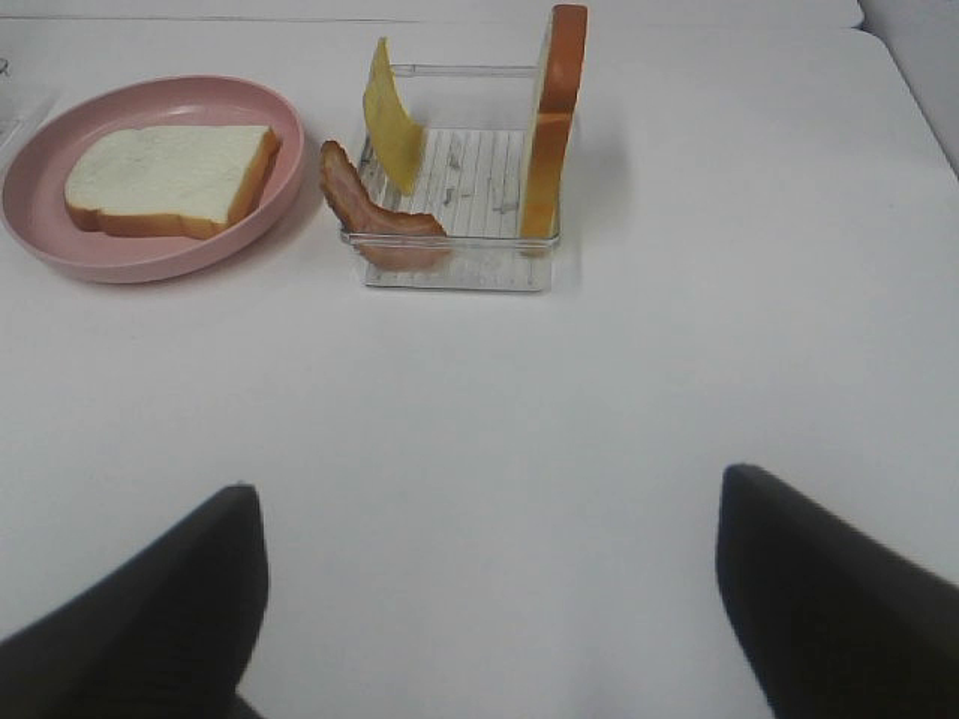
[request] Should the hand be moved left or right to match up with the plate seen at (150,253)?
[reply] left
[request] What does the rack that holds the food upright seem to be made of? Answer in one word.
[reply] Metal
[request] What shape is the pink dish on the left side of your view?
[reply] The pink dish is round with a raised rim.
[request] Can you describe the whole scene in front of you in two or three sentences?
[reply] I'm looking down at a white table with a pink plate on the left holding a slice of white bread. Beside it is a rack holding a yellow piece that looks like cheese, a reddish-brown piece that looks like bacon, and more bread standing upright. The dark tips of my gripper show at the bottom corners, and most of the table is empty.
